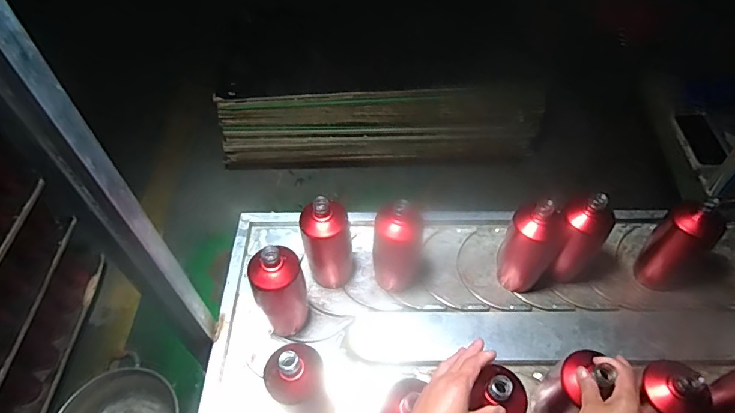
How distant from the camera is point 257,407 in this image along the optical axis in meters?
0.738

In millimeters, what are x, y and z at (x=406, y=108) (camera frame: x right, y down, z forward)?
(146, -369, 1748)

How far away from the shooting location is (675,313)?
2.680ft

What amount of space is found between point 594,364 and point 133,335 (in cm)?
145.2

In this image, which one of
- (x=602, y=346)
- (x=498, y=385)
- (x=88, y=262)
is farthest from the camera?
(x=88, y=262)

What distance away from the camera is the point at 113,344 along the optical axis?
152.0cm

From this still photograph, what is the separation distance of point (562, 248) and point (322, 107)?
1.159 m

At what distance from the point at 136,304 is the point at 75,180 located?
4.027 feet

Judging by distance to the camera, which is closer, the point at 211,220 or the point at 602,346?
the point at 602,346

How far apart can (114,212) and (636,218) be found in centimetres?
92.5

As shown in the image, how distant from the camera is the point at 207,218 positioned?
6.324 feet

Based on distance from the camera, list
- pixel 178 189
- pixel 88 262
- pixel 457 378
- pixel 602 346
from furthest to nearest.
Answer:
1. pixel 178 189
2. pixel 88 262
3. pixel 602 346
4. pixel 457 378

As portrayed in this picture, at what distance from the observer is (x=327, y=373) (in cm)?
78.5

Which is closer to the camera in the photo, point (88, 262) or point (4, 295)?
point (4, 295)

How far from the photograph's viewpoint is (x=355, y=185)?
1.999 meters

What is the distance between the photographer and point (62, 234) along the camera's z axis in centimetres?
138.2

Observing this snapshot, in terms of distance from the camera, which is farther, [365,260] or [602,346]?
[365,260]

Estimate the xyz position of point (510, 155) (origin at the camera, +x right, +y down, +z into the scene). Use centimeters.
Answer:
(55.6, -19.8, 180.3)

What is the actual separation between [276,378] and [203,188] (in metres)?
1.464

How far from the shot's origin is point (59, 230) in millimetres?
1383

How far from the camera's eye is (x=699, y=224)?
0.731 metres

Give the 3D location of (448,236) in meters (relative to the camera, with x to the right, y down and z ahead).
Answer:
(0.160, 0.060, 0.918)

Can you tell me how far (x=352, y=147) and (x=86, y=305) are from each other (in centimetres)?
108.2
